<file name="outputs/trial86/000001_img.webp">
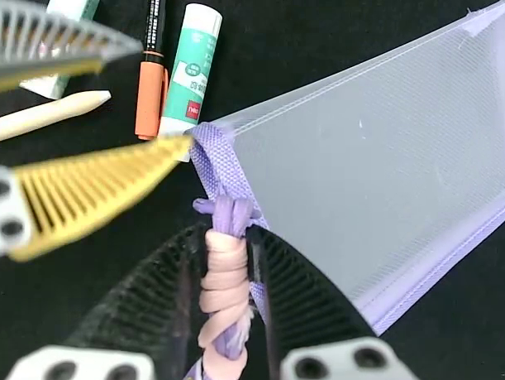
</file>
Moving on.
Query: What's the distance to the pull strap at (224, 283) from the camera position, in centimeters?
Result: 10.8cm
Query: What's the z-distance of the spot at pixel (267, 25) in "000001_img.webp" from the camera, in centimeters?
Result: 21.4cm
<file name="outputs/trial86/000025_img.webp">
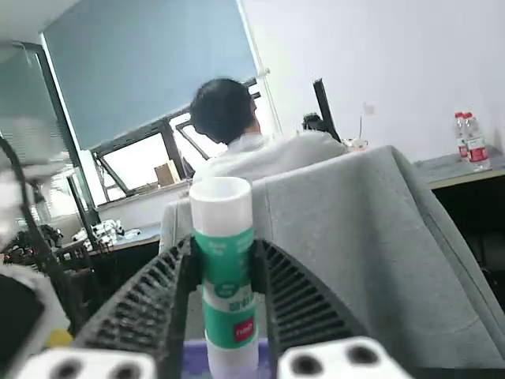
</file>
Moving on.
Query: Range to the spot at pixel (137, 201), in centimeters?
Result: 277.1cm
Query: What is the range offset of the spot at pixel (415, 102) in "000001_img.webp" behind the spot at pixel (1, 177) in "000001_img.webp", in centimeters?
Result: 13.4cm
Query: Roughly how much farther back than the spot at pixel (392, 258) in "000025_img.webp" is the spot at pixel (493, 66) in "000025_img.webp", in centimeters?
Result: 106.7cm
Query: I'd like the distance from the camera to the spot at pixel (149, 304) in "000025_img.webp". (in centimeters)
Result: 9.4cm
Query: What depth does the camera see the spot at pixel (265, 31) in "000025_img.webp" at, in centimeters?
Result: 213.0cm
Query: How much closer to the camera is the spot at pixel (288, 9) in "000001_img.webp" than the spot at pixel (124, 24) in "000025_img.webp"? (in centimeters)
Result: 243.7cm
